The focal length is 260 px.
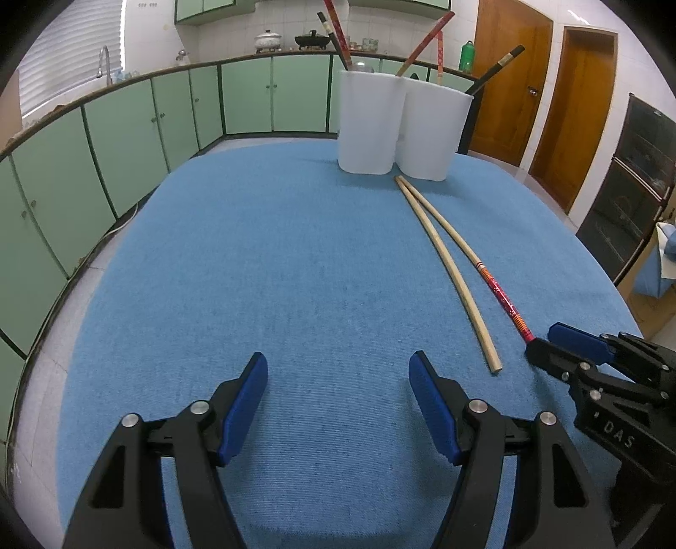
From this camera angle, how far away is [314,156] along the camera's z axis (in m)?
0.31

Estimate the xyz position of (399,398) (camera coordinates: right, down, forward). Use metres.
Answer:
(0.031, 0.056, 0.120)

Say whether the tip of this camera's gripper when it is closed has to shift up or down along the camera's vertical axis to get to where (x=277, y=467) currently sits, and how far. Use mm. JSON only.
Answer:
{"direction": "down", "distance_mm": 46}

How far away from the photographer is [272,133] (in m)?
1.86

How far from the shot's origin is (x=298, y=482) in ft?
0.29

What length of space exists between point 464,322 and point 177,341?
0.18m

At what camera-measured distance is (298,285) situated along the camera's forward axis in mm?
163

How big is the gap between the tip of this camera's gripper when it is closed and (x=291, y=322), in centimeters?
3.3

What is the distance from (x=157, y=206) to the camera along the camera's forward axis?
224 mm

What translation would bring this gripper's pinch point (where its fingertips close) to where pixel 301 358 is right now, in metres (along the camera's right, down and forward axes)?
(-0.018, 0.002, 0.001)

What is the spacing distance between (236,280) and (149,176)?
152.3 centimetres

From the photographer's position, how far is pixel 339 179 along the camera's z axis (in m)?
0.26

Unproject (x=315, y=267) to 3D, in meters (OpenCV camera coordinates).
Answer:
(-0.015, -0.014, 0.175)

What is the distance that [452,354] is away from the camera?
0.14m

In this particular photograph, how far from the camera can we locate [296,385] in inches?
4.77

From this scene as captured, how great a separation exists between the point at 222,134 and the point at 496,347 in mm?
2461

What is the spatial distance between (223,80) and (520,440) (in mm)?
2450

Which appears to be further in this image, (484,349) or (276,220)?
(276,220)

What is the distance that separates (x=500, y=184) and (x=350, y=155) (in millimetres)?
249

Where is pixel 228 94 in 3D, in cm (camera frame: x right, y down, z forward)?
(-90.3, -159.9, 156.3)

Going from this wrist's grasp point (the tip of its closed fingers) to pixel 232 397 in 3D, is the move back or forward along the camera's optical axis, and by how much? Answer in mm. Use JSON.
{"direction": "back", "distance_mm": 50}

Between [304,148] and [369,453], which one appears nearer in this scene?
[369,453]

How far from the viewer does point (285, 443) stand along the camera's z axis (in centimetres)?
10.1

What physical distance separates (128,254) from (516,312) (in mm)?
319

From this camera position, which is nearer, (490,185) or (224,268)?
(224,268)

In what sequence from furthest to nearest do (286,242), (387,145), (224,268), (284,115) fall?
(284,115) → (387,145) → (286,242) → (224,268)

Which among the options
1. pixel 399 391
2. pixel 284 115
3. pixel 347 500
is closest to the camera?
pixel 347 500
